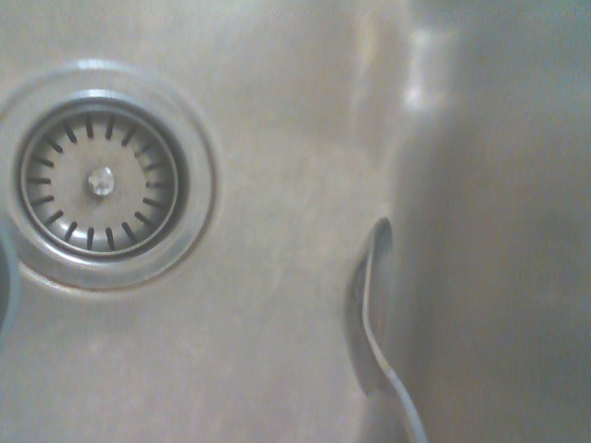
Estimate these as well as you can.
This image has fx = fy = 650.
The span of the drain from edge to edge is eleven centimetres.
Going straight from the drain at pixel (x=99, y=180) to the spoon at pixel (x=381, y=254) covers sixteen centimetres.
